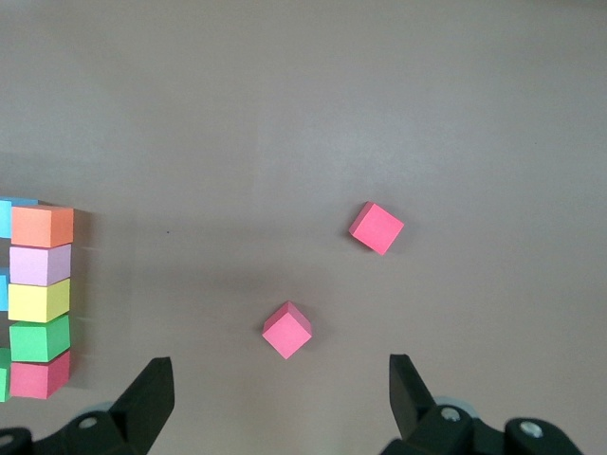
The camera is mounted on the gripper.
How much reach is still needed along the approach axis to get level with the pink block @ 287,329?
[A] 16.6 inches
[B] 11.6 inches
A
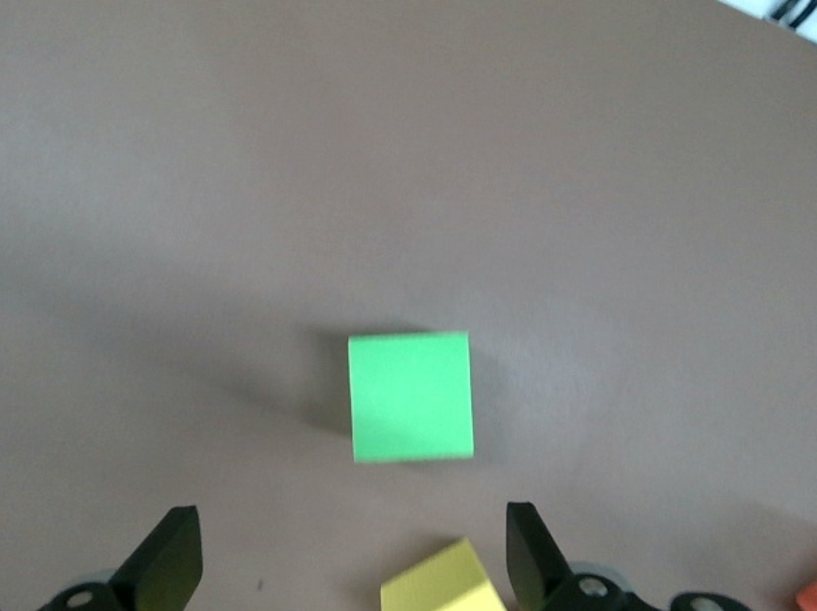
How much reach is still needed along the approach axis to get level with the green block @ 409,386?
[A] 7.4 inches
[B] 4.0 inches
B
